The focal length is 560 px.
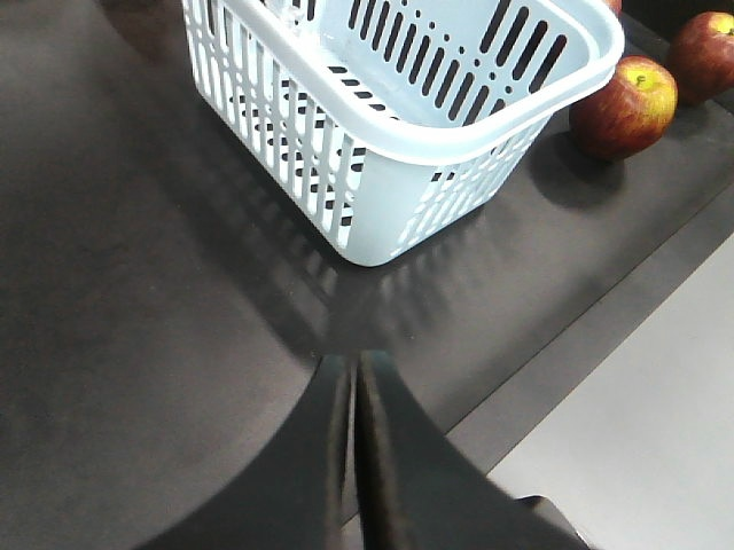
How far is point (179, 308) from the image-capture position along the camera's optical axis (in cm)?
34.8

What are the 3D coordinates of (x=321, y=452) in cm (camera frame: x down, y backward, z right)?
(2.8, -7.9, -0.5)

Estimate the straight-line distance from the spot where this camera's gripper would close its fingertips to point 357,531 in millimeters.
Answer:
192

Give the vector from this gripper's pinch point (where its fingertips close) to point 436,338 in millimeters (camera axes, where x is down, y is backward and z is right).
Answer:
(28, -249, 53)

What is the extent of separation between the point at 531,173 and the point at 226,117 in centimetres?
25.1

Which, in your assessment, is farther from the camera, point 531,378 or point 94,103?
point 94,103

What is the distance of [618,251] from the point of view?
43.9 centimetres

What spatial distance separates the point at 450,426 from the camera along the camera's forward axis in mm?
336

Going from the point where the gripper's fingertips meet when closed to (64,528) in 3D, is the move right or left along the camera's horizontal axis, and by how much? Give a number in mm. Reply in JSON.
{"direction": "left", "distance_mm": 138}

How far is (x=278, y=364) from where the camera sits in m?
0.339

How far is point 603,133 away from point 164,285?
35.5 centimetres

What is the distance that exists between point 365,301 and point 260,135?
13.4cm

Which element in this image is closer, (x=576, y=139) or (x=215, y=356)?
(x=215, y=356)

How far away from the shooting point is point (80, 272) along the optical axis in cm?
35.1

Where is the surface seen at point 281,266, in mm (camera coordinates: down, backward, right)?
(11, -380, -49)

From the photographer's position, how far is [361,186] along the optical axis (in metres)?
0.315

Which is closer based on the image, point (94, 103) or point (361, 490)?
point (361, 490)

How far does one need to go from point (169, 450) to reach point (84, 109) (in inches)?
10.59

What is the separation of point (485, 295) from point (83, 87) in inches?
13.51

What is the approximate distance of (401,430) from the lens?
8.5cm

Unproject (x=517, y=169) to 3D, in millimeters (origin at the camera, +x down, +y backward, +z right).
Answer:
(-68, -477, 137)

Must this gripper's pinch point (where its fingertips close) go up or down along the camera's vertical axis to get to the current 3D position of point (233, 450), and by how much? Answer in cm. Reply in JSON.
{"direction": "down", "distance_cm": 7.8}

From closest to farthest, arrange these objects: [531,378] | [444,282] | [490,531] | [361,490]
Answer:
1. [490,531]
2. [361,490]
3. [531,378]
4. [444,282]

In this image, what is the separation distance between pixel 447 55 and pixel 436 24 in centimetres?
2.5

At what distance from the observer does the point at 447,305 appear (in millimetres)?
386

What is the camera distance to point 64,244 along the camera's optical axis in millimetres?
359

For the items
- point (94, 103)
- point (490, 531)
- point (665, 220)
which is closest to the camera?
point (490, 531)
